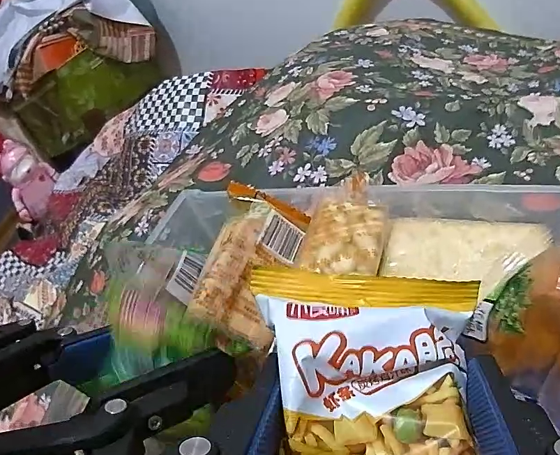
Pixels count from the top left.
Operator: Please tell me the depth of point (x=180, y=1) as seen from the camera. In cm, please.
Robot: 139.2 centimetres.
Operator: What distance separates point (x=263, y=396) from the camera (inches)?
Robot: 3.6 inches.
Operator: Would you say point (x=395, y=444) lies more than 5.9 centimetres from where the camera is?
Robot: Yes.
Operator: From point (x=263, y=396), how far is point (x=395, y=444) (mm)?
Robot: 32 millimetres.
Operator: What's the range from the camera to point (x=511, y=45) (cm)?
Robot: 48.8 centimetres.
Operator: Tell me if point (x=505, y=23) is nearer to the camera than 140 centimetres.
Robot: Yes.
